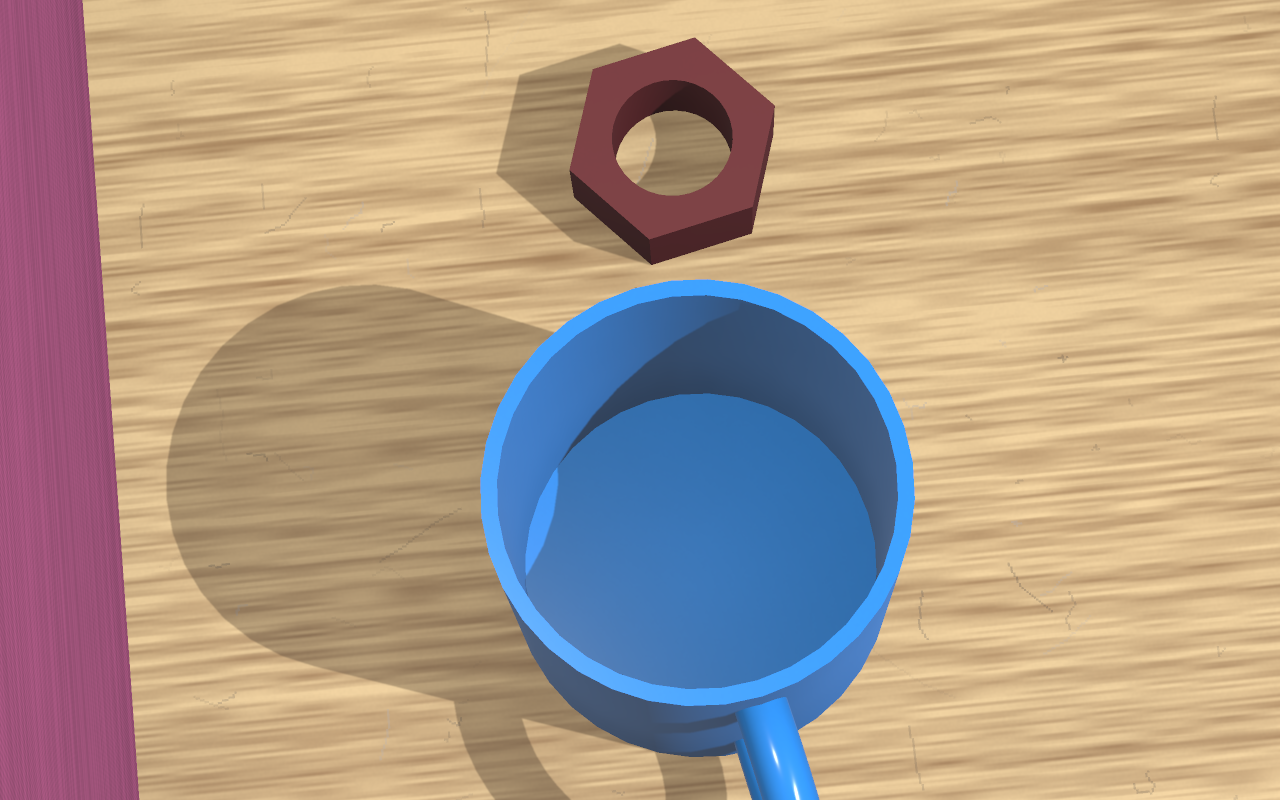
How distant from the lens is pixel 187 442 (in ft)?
2.119

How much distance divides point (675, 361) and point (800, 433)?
4.0cm

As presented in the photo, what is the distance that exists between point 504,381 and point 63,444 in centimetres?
10.0

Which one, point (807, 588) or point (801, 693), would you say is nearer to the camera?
point (801, 693)

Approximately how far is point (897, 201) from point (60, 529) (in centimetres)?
19.1

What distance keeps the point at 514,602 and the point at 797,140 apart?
15.0cm

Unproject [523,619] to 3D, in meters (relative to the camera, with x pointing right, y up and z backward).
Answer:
(-0.021, -0.039, -0.550)

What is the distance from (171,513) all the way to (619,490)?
0.093m

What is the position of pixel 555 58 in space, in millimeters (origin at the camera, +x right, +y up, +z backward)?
(-18, 73, -662)

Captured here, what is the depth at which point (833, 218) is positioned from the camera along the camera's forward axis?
65.3 centimetres

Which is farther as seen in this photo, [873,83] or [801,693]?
[873,83]

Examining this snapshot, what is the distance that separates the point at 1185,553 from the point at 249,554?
0.633 ft

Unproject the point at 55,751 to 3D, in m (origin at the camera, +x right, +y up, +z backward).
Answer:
(-0.104, -0.063, -0.551)

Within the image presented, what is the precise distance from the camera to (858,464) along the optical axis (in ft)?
2.025

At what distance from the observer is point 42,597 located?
1.821 feet

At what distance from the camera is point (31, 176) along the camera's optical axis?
1.930 feet

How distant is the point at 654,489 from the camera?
637 mm

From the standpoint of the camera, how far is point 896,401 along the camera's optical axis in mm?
644

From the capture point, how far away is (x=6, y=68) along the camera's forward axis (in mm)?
576

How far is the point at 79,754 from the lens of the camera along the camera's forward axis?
0.573 m

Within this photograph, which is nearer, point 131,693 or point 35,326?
point 35,326
